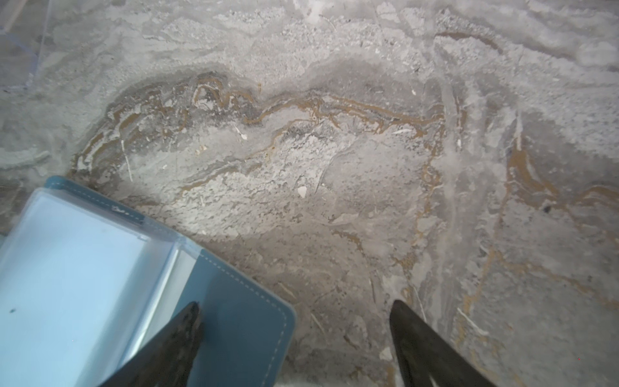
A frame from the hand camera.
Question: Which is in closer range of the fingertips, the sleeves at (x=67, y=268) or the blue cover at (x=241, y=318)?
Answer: the blue cover

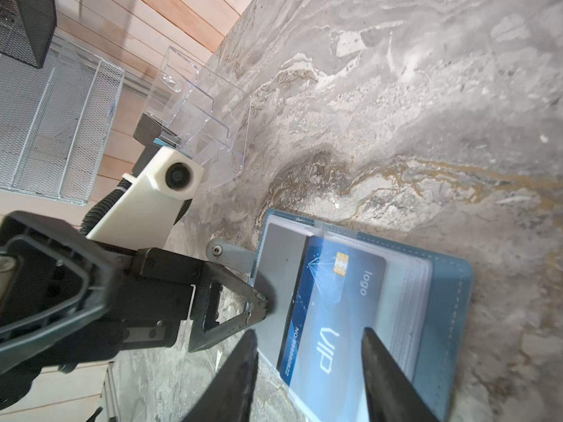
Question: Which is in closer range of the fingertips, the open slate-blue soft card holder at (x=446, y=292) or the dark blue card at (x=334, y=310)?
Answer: the dark blue card

